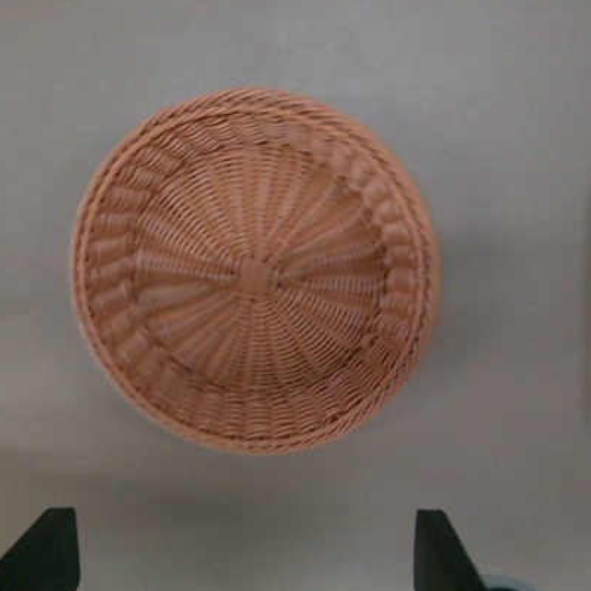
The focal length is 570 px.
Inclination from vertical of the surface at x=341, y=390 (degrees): 35 degrees
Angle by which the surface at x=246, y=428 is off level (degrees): 58 degrees
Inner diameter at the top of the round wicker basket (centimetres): 27.3cm
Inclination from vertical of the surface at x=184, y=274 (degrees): 89 degrees
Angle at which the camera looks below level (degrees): 76 degrees
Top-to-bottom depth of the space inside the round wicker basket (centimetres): 4.9cm
